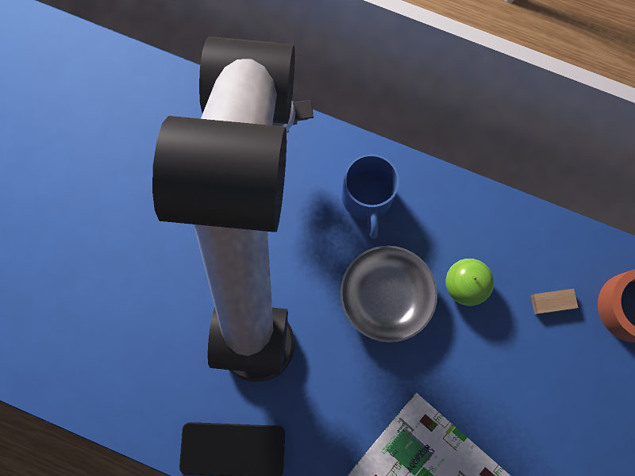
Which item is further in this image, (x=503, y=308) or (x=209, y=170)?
(x=503, y=308)

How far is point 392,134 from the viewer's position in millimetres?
1309

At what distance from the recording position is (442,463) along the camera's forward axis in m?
0.916

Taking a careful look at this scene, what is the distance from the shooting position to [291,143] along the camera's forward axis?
1019mm

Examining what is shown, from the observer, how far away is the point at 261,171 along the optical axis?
0.464 metres

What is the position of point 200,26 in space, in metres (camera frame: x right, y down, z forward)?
(-0.208, -0.376, 1.196)

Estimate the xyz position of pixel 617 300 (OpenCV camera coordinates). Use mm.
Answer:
(413, 86, 926)

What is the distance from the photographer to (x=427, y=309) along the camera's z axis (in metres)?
0.943

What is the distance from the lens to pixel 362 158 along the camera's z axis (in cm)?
93.6

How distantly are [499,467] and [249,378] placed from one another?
1.186 ft

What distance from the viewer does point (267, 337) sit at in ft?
2.498

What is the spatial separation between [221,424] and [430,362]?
30.5cm

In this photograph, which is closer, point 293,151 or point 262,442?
point 262,442

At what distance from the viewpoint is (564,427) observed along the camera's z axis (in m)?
0.937

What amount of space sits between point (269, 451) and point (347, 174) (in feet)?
1.296

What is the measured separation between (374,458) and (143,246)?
445 millimetres

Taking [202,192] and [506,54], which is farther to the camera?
[506,54]

